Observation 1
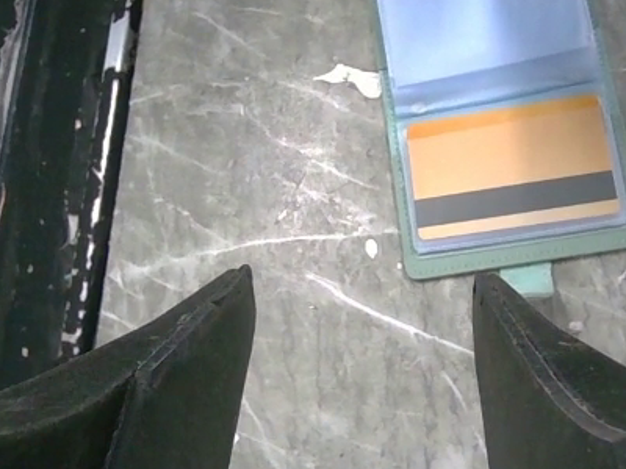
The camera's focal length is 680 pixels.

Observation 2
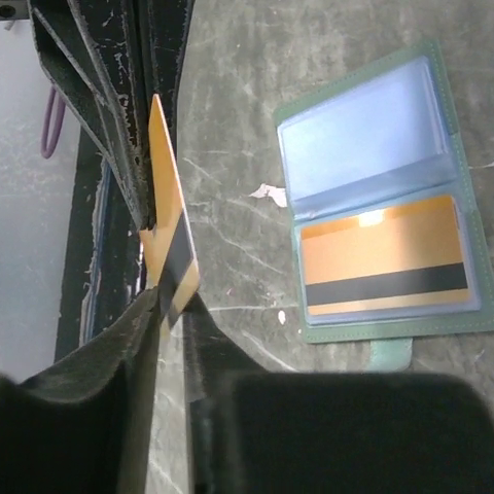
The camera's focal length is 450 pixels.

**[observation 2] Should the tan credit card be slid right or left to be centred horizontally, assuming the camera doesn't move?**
left

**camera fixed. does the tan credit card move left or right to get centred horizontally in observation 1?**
left

